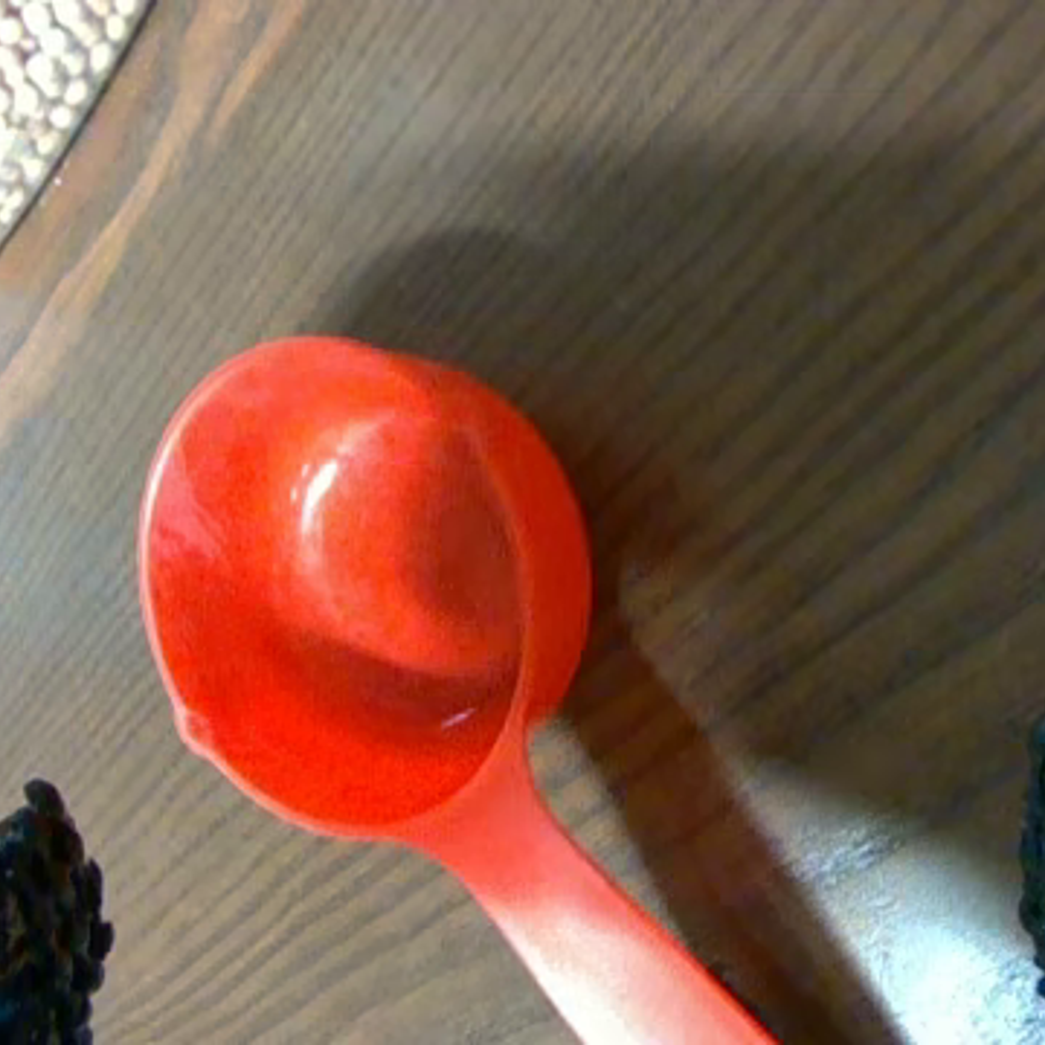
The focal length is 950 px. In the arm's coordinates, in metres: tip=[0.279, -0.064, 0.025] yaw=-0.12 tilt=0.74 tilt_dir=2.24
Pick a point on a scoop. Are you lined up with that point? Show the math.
Scoop: at (370, 570)
Spot straight below the gripper: (686, 790)
Gap right in the image ~ -0.049 m
Gap up in the image ~ 0.030 m
Image right, in the arm's axes = (cos(yaw), sin(yaw)) = (cos(-0.12), sin(-0.12)) = (0.993, -0.120)
Image up, in the arm's axes = (-sin(yaw), cos(yaw)) = (0.120, 0.993)
Move = gap right * image right + gap up * image up = -0.049 * (0.993, -0.120) + 0.030 * (0.120, 0.993) = (-0.045, 0.036) m
Goal = tip + move = (0.279, -0.064) + (-0.045, 0.036) = (0.234, -0.028) m
Length of the move = sqrt((-0.045)**2 + 0.036**2) = 0.058 m
Lined up (within 0.02 m)? 0.058 >= 0.02, so no
